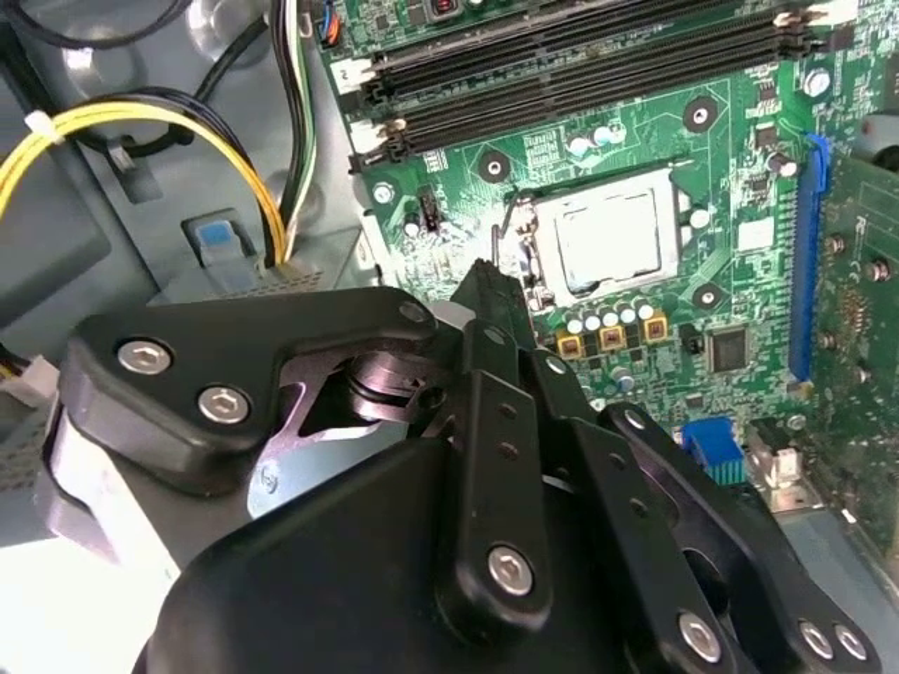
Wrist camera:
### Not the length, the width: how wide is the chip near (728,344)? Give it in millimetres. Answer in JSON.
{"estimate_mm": 16}

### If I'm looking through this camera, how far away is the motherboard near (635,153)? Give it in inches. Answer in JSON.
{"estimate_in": 8.1}

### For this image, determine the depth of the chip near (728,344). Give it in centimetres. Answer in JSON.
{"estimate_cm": 24.3}

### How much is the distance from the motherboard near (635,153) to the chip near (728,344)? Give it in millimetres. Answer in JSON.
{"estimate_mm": 97}

